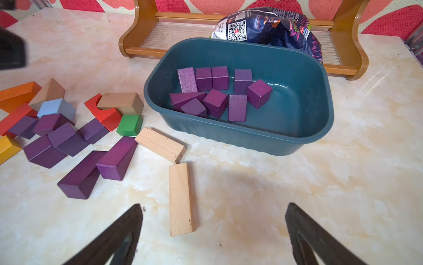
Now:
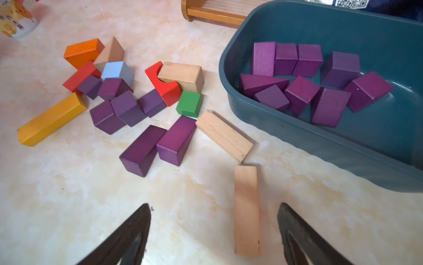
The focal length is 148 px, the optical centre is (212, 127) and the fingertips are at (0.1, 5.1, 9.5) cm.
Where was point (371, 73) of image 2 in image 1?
[258, 80]
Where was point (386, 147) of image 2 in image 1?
[278, 128]
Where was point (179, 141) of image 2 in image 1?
[119, 157]
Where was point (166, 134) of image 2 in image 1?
[106, 153]
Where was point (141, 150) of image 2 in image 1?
[82, 173]
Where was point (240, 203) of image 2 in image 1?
[173, 194]
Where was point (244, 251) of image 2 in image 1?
[178, 231]
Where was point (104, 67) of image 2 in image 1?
[41, 106]
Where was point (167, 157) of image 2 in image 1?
[109, 174]
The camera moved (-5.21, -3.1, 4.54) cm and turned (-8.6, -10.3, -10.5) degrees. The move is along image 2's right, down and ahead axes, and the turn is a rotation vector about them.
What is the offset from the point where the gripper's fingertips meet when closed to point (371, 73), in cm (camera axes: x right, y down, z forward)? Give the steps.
In image 1: (258, 80)
Lens distortion: small
With the camera's turn undone = (258, 80) rotated by (8.6, 10.3, 10.5) degrees = (305, 62)
Parallax in x = 305 - 371 = -66 px
Pixels from centre = 305 - 212 = 93 px
Depth = (focal length · move right - pixels from centre · move ahead) / parallax = (148 · (-5.21) - 93 · 4.54) / (-66) = (-771.08 - 422.22) / (-66) = -1193.3 / (-66) = 18.1 cm
Right of the camera ≈ 19.5 cm
Down from the camera ≈ -6.1 cm
Offset = (right, down, depth) - fingertips = (19.5, -6.1, 18.1) - (0.1, 5.1, 9.5) = (19.4, -11.2, 8.6) cm
Between the fingers? no
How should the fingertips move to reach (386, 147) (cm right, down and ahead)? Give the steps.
In image 1: (278, 128)
Lens distortion: small
With the camera's turn undone = (278, 128) rotated by (8.6, 10.3, 10.5) degrees = (314, 121)
Parallax in x = 314 - 386 = -72 px
Pixels from centre = 314 - 212 = 102 px
Depth = (focal length · move right - pixels from centre · move ahead) / parallax = (148 · (-5.21) - 102 · 4.54) / (-72) = (-771.08 - 463.08) / (-72) = -1234.16 / (-72) = 17.1 cm
Right of the camera = (x - centre x) · depth / focal length = (386 - 212) · 17.1 / 148 = 20.1 cm
Down from the camera = (y - centre y) · depth / focal length = (147 - 127) · 17.1 / 148 = 2.3 cm
Offset = (right, down, depth) - fingertips = (20.1, 2.3, 17.1) - (0.1, 5.1, 9.5) = (20.0, -2.8, 7.6) cm
Between the fingers? no
